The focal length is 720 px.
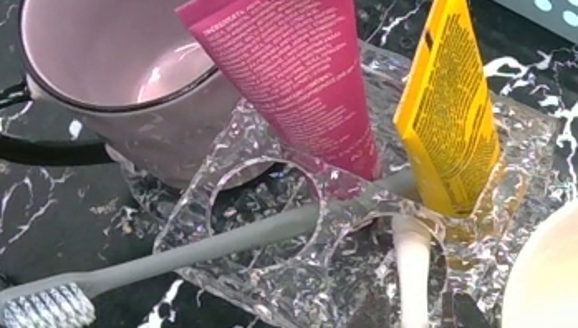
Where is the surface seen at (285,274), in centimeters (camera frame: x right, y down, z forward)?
(0.0, 3.5, 22.7)

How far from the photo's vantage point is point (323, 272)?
0.736ft

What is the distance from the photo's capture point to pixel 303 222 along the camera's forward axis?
237 mm

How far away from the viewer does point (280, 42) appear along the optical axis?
0.202m

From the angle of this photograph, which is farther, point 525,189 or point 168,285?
point 168,285

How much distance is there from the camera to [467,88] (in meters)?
0.188

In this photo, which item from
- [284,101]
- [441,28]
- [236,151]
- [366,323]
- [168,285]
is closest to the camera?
[366,323]

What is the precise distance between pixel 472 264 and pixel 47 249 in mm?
213

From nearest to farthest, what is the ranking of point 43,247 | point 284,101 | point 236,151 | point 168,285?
point 284,101
point 236,151
point 168,285
point 43,247

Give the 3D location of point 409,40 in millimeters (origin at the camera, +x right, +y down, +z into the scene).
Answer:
(59, -59, 346)

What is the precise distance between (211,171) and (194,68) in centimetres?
12.1

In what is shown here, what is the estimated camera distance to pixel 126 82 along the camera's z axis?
34.1cm

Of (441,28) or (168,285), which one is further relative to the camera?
(168,285)

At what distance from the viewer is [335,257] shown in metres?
0.226

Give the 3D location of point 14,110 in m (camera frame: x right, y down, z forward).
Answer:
(-0.131, -0.025, 0.384)

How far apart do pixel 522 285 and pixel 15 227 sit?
25.3cm

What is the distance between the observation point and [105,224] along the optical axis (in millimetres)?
346

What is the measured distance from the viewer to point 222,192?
0.824ft

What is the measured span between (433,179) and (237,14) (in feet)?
0.219

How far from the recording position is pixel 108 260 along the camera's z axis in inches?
13.28

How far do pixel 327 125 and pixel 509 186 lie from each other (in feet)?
0.199

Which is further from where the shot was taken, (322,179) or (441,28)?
(322,179)

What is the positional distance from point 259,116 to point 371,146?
4.0 cm
